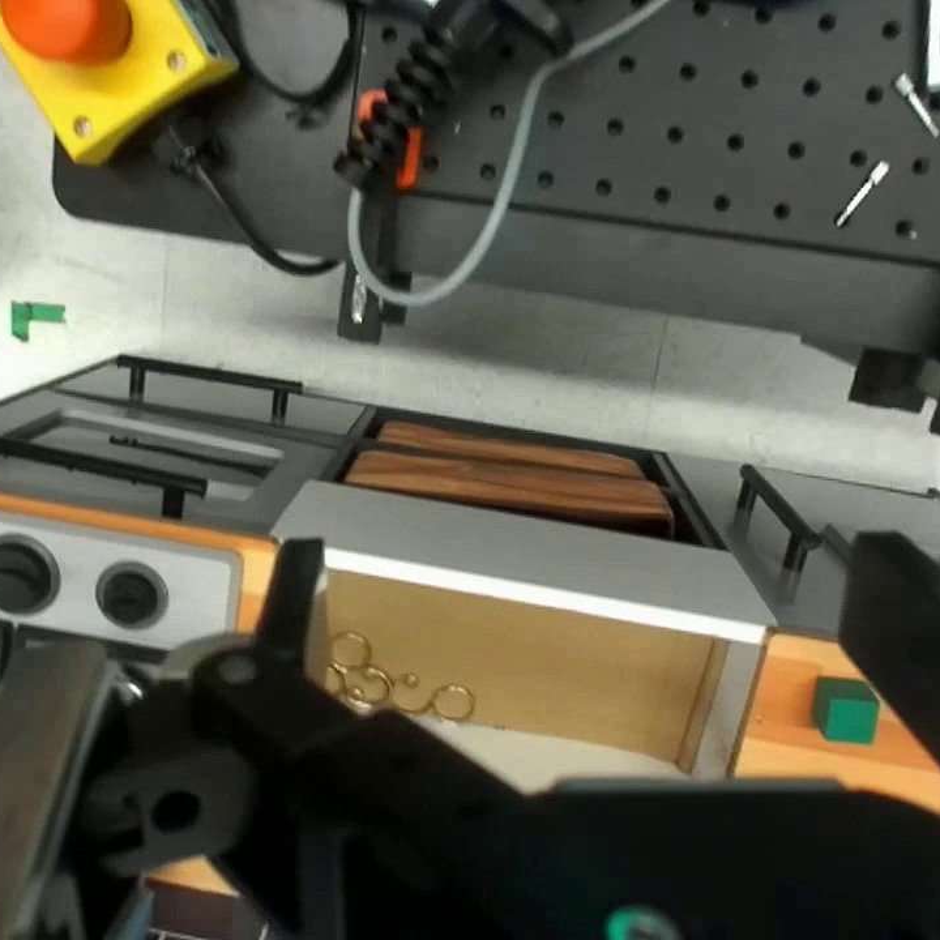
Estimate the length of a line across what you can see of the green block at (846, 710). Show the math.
True size ≈ 4.0 cm
Endpoints: (814, 708), (877, 713)
Size in the image = √((877 - 814)² + (713 - 708)²) = 63 px
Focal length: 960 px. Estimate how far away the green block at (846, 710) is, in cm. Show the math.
Distance = focal length × true size / size in the image = 960 × 4.0 / 63 = 61.0 cm
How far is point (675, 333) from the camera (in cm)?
113.7
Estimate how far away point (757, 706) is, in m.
0.630
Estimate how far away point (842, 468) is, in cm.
116.6
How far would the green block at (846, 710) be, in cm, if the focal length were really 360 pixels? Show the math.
Distance = focal length × true size / size in the image = 360 × 4.0 / 63 = 22.9 cm
